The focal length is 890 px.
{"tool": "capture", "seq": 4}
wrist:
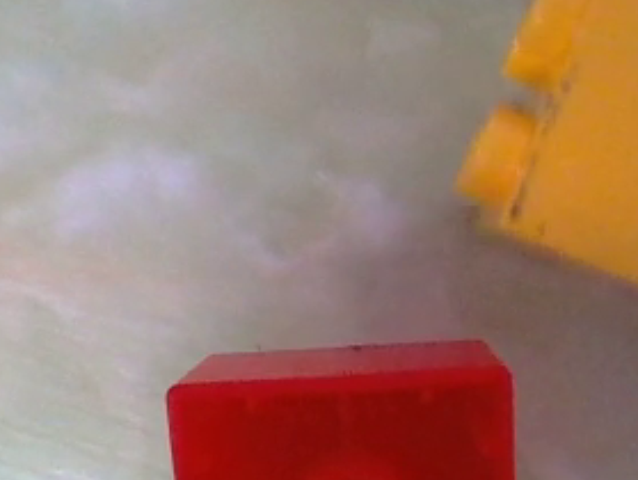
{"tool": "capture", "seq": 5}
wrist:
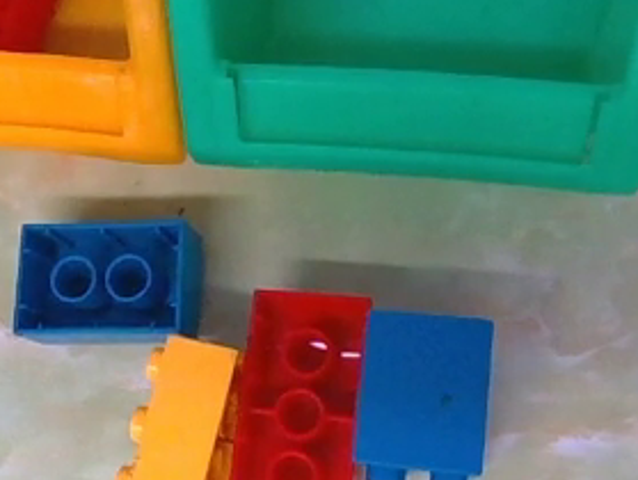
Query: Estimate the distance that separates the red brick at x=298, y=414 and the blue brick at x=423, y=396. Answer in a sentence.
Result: Going straight from the red brick at x=298, y=414 to the blue brick at x=423, y=396 covers 3.6 centimetres.
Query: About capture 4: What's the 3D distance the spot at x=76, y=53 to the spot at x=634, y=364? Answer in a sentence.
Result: The distance from the spot at x=76, y=53 to the spot at x=634, y=364 is 8.8 centimetres.
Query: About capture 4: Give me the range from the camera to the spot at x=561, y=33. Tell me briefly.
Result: The depth of the spot at x=561, y=33 is 9.2 centimetres.
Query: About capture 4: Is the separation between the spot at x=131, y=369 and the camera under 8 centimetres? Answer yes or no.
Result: No.
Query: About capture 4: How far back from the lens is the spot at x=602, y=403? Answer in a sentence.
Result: The estimated depth of the spot at x=602, y=403 from the camera is 11.9 centimetres.
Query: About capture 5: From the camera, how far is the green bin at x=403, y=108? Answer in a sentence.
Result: The distance between the lens and the green bin at x=403, y=108 is 22.7 centimetres.
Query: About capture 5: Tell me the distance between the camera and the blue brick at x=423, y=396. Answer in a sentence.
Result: The blue brick at x=423, y=396 lies at roughly 21.8 centimetres from the camera.
